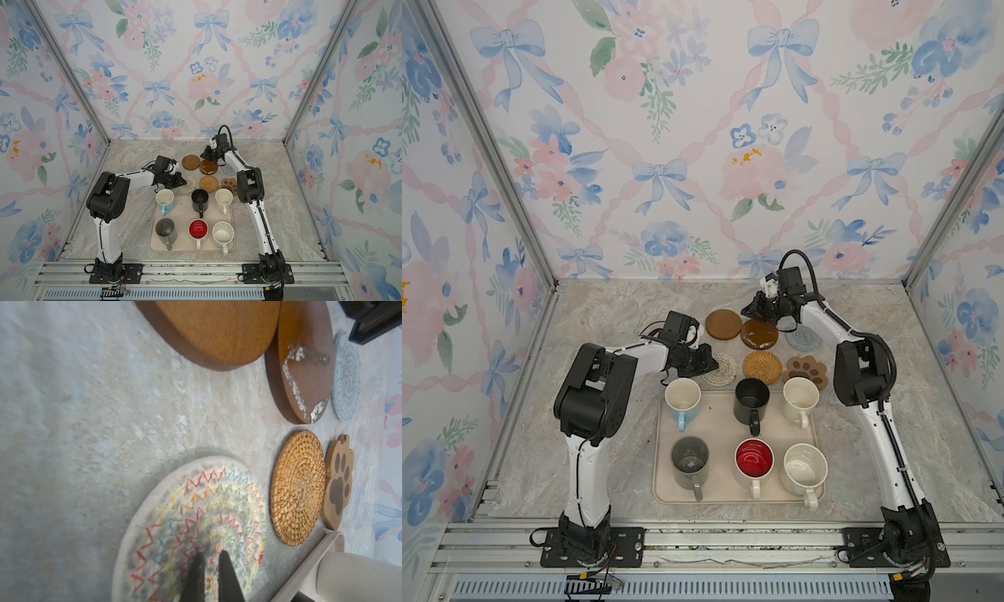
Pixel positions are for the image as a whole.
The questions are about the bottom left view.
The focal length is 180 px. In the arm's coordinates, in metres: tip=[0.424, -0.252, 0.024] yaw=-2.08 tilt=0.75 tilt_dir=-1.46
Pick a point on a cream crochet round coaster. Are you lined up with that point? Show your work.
Cream crochet round coaster: pixel (192, 506)
Spot straight below the gripper: (195, 553)
Gap right in the image ~ -0.007 m
Gap up in the image ~ 0.029 m
Image right, in the arm's axes = (cos(yaw), sin(yaw)) = (cos(-2.08), sin(-2.08)) = (-0.487, -0.873)
Image up, in the arm's axes = (-sin(yaw), cos(yaw)) = (0.873, -0.487)
Move = gap right * image right + gap up * image up = -0.007 * (-0.487, -0.873) + 0.029 * (0.873, -0.487) = (0.029, -0.008) m
Goal = tip + move = (0.424, -0.252) + (0.029, -0.008) = (0.453, -0.260) m
Distance to move = sqrt(0.029**2 + (-0.008)**2) = 0.030 m
Lined up (within 0.02 m)? 0.030 >= 0.02, so no
